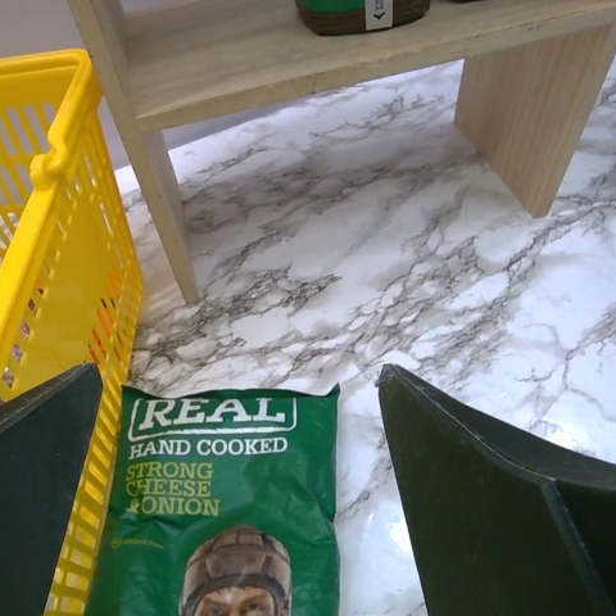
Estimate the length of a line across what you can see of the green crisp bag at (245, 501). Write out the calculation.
Actual size ≈ 16.5 cm
Endpoints: (111, 501), (335, 501)
Size in pixels = 335 - 111 = 224 px
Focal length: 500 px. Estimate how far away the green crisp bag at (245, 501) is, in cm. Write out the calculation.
Depth = focal length · actual size / size in pixels = 500 · 16.5 / 224 = 36.8 cm
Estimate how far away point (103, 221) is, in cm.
40.6
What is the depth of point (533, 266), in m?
0.500
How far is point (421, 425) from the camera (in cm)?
11.4
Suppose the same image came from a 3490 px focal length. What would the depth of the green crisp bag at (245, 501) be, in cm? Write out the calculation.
Depth = focal length · actual size / size in pixels = 3490 · 16.5 / 224 = 257.1 cm
